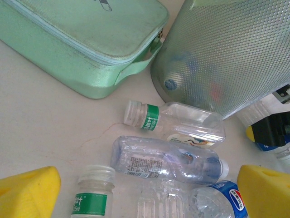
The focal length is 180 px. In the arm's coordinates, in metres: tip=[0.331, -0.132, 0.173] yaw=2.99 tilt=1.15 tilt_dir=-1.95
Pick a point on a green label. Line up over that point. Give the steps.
Green label: pixel (150, 117)
Spot straight below the gripper: (99, 205)
Error right in the picture ≈ 0.062 m
Error up in the picture ≈ 0.124 m
Picture right, in the arm's axes = (cos(yaw), sin(yaw)) = (cos(2.99), sin(2.99)) = (-0.989, 0.151)
Picture up, in the arm's axes = (-sin(yaw), cos(yaw)) = (-0.151, -0.989)
Move = error right · picture right + error up · picture up = 0.062 · (-0.989, 0.151) + 0.124 · (-0.151, -0.989) = (-0.080, -0.113) m
New position = tip + move = (0.331, -0.132) + (-0.080, -0.113) = (0.251, -0.245) m
Length of the move = √((-0.080)² + (-0.113)²) = 0.138 m
Lined up before the move (within 0.02 m)? 0.138 ≥ 0.02, so no
